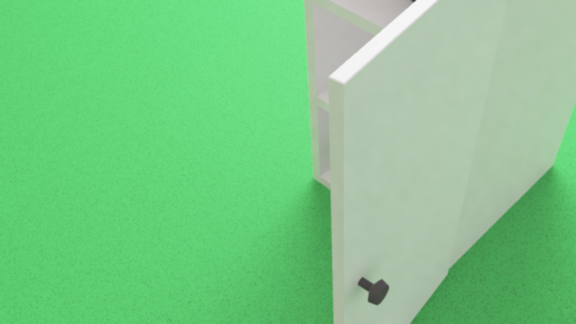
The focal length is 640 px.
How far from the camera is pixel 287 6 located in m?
1.529

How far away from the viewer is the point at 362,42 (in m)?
1.013

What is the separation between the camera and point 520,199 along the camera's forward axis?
109.7cm

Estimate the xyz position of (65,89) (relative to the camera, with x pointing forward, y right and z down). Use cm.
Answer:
(137.3, -47.6, -15.5)

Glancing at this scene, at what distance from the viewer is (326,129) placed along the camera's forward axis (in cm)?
107.2

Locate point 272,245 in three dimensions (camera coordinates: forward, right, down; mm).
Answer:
(1066, -26, 138)

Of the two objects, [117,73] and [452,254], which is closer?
[452,254]

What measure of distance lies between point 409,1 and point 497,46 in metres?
0.175

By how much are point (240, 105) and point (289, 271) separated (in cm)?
41.1

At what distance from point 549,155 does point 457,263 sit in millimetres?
259

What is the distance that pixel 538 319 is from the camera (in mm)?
946

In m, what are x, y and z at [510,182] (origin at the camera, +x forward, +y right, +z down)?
(1.006, 0.348, 0.033)

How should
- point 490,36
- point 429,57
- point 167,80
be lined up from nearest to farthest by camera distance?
point 429,57, point 490,36, point 167,80

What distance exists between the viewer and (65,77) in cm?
140.1

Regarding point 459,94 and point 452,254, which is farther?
point 452,254

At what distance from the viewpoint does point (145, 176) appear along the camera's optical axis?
3.899 feet

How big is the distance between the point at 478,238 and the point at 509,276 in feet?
0.257

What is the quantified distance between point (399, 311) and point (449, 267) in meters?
0.181

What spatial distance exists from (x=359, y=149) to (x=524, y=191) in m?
0.680

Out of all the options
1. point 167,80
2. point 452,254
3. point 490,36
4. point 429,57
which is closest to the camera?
point 429,57

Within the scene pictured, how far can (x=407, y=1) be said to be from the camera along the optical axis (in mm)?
832

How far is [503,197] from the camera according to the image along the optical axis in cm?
102.2
